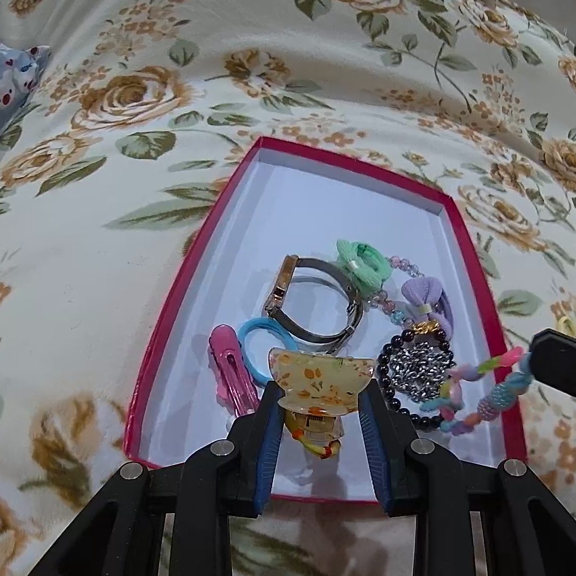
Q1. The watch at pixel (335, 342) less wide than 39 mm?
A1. No

